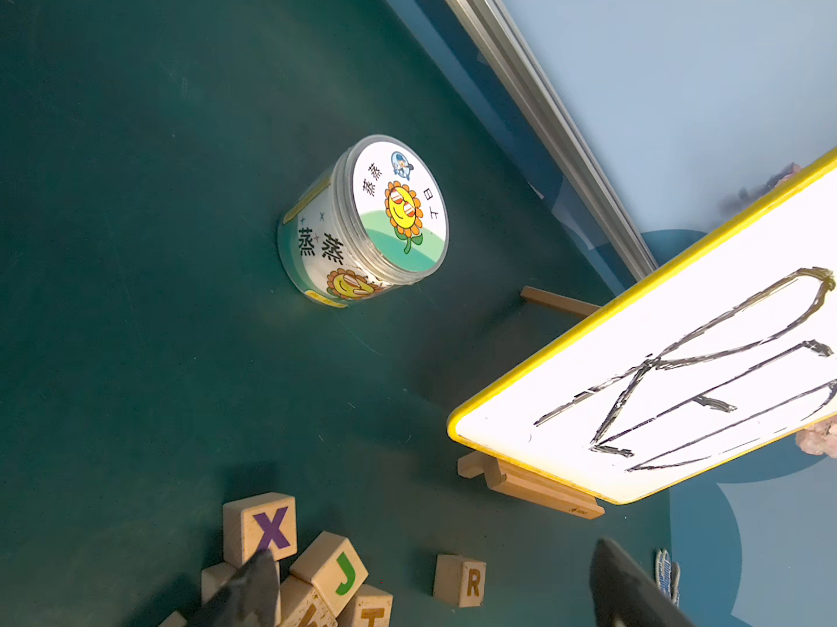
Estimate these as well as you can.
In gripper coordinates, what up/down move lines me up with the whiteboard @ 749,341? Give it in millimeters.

down by 38

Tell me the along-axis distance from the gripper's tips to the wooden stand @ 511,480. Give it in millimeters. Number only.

168

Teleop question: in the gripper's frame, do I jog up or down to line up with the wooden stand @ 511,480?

down

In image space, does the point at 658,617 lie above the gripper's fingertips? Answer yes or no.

no

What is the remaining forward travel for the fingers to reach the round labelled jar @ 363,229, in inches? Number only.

5.9

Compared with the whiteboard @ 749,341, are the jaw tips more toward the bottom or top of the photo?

bottom

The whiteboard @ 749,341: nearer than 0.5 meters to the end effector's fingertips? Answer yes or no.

yes

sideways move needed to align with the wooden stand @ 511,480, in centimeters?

right by 6.4

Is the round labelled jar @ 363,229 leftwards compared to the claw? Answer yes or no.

yes

